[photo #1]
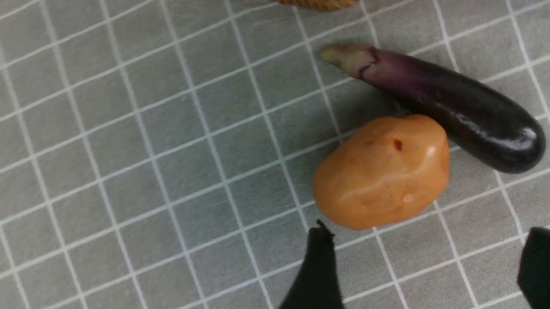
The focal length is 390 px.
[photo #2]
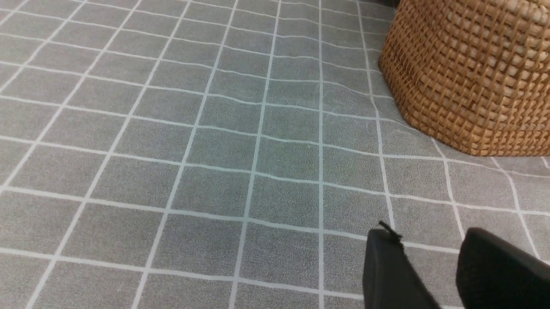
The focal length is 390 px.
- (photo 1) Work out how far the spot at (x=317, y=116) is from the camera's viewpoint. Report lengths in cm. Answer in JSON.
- {"result_cm": 28.4}
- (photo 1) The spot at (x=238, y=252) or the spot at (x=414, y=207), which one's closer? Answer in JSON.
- {"result": "spot at (x=414, y=207)"}
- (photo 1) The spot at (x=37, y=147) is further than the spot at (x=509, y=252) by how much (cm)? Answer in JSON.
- {"result_cm": 19.7}
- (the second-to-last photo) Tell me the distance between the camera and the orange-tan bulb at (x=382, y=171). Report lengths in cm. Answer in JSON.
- {"result_cm": 22.4}
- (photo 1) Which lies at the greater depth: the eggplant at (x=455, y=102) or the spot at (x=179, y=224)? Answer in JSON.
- {"result": "spot at (x=179, y=224)"}
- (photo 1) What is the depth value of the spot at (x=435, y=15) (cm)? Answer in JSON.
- {"result_cm": 28.3}
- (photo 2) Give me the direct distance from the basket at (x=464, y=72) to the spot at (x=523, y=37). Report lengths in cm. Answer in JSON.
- {"result_cm": 4.1}
